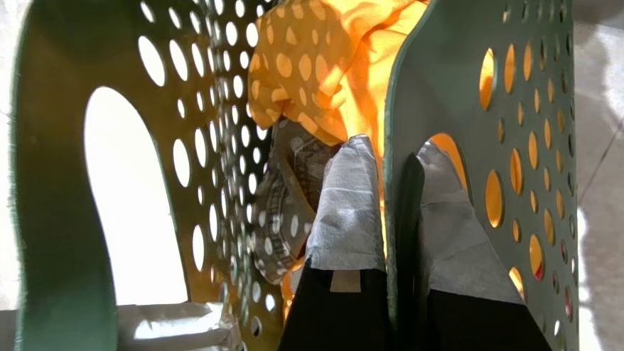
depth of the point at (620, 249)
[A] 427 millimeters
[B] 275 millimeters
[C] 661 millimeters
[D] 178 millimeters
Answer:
C
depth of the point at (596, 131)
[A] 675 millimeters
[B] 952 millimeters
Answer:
A
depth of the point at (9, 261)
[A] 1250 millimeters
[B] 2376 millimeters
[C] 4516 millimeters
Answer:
A
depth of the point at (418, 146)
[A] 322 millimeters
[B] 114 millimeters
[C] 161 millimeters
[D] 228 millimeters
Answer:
B
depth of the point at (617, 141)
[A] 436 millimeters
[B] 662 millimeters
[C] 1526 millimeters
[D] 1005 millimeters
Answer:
B
